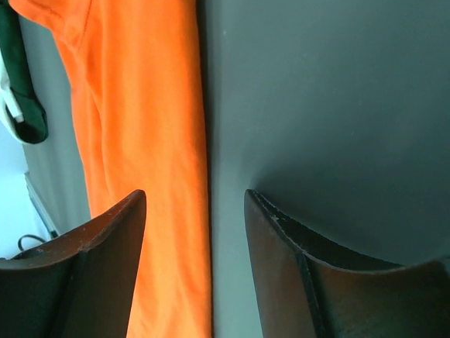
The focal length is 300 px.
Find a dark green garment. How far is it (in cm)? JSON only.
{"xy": [32, 132], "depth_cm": 44.7}
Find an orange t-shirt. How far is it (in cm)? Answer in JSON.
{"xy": [121, 23], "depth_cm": 17.2}
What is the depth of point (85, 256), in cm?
7.2
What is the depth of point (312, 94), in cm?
10.9
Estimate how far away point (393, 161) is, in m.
0.094
